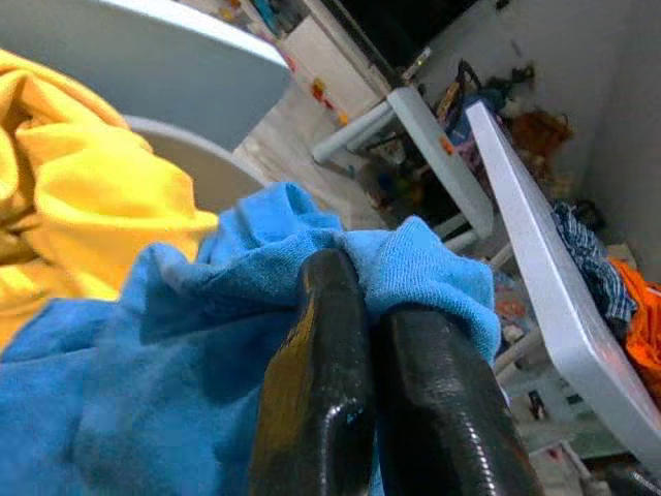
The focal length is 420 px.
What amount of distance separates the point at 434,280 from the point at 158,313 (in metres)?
0.101

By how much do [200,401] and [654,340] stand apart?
0.865m

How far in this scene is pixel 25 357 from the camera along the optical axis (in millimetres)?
157

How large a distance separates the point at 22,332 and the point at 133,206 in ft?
0.233

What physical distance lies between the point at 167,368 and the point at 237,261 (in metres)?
0.033

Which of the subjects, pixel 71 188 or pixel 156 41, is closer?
pixel 71 188

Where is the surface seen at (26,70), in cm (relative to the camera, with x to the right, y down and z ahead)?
(-14.4, -8.4, 19.6)

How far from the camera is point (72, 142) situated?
20.1 centimetres

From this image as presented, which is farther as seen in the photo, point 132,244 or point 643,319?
point 643,319

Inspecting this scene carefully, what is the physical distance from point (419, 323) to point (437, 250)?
23mm

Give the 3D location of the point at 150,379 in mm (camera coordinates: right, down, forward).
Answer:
(-48, 35, 110)

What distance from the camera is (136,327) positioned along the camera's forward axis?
5.49 inches

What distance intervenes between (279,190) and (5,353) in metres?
0.147

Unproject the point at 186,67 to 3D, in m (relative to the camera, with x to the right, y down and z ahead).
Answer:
(-0.118, -0.148, 0.337)

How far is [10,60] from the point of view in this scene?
0.631 ft

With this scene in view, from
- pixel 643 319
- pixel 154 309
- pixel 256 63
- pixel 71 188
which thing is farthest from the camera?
pixel 643 319

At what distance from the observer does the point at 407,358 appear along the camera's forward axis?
0.063 metres

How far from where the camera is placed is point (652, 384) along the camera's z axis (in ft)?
2.311

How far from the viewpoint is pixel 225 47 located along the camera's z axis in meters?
0.349

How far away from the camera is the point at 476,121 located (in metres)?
1.030

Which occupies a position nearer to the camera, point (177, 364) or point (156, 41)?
point (177, 364)

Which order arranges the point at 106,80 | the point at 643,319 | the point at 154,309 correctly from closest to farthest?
1. the point at 154,309
2. the point at 106,80
3. the point at 643,319

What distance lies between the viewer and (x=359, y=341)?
6.4 centimetres
